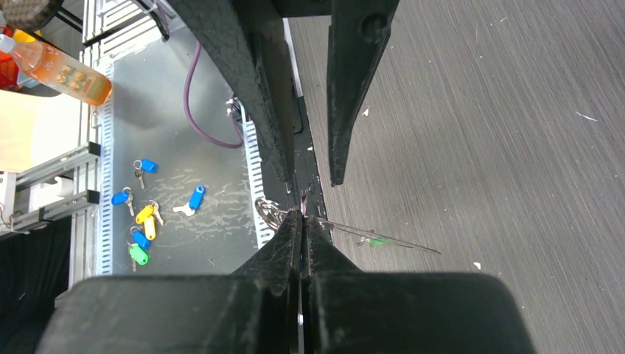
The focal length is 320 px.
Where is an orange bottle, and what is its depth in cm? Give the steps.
Location: (66, 69)
Opposite edges: (45, 84), (61, 51)
Size in pixels = √((61 − 45)² + (84 − 51)²) = 37 px
True size ≈ 7.6 cm
Depth = focal length × true size / size in pixels = 320 × 7.6 / 37 = 65.7 cm
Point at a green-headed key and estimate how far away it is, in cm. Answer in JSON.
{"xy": [377, 240], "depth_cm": 47.6}
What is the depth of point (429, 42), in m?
0.515
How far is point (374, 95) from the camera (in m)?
0.529
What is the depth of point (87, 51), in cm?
84.4
